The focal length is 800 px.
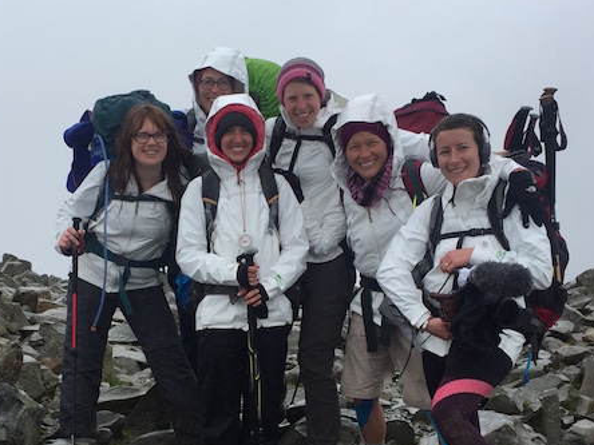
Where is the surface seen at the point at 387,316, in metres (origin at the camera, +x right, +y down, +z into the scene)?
(0.72, 0.75, 6.36)

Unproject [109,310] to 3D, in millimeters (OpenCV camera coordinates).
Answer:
(-1709, 801, 7136)

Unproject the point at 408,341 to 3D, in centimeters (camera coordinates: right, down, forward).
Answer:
(90, 96, 644)

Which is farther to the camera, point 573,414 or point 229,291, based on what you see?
point 573,414

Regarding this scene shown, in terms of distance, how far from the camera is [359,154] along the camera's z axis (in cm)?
624

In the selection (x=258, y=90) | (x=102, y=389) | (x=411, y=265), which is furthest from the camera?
(x=102, y=389)

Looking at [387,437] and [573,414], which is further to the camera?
[573,414]

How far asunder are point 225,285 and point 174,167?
4.71 ft

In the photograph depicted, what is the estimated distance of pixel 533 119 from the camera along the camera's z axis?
6477mm

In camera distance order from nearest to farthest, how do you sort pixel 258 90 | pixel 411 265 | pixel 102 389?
pixel 411 265
pixel 258 90
pixel 102 389

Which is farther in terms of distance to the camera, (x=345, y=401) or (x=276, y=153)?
(x=345, y=401)

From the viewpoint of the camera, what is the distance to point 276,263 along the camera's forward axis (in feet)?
20.3

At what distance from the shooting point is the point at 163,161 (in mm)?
7083

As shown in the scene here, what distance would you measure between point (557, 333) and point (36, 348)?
30.1 feet

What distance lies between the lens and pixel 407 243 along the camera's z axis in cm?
594

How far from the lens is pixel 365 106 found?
246 inches

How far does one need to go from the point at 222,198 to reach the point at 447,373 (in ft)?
7.33

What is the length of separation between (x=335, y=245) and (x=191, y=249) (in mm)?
1183

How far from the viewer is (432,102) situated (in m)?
7.12

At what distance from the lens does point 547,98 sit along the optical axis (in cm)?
642

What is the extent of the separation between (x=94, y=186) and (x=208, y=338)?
1868 millimetres

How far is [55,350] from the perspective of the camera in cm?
1118

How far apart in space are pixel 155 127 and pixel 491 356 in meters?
3.36
